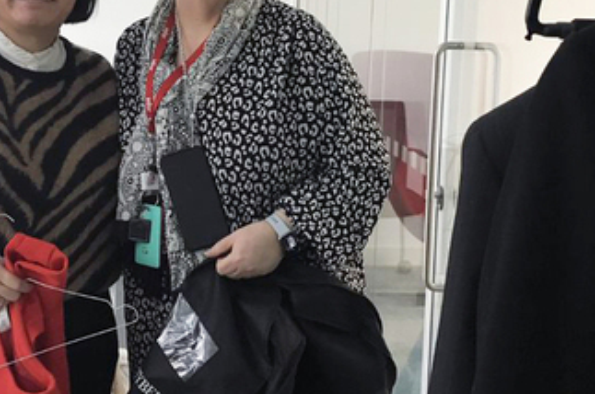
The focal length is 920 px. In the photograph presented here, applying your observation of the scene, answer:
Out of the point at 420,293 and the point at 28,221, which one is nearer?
the point at 28,221

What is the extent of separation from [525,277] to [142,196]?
1073 millimetres

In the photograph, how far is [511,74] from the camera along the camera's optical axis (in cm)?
191

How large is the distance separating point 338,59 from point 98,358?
0.74 m

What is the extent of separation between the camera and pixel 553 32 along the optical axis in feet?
3.06

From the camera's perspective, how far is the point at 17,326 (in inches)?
63.4

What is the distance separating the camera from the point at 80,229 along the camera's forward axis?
67.7 inches

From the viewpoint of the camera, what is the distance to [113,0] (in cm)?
512

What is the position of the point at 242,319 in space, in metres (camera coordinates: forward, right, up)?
(1.50, -0.09, -0.20)

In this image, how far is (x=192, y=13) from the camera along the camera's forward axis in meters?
1.69

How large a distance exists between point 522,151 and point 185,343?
36.8 inches

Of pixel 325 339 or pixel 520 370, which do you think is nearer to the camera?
pixel 520 370

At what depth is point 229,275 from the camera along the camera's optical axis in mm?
1524

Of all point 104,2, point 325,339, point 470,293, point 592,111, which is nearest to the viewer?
point 592,111

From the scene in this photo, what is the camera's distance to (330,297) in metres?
1.50

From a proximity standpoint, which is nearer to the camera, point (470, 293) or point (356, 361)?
point (470, 293)

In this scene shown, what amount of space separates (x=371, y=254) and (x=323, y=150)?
1.61m

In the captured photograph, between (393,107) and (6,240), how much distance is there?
1439mm

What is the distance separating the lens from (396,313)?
2.89 m

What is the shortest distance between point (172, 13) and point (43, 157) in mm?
365

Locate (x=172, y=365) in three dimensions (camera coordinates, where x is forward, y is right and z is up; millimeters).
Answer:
(1512, -205, -276)

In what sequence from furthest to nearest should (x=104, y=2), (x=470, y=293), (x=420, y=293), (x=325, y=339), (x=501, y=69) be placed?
(x=104, y=2) → (x=420, y=293) → (x=501, y=69) → (x=325, y=339) → (x=470, y=293)

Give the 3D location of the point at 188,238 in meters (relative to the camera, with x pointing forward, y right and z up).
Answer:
(1.60, -0.19, -0.07)
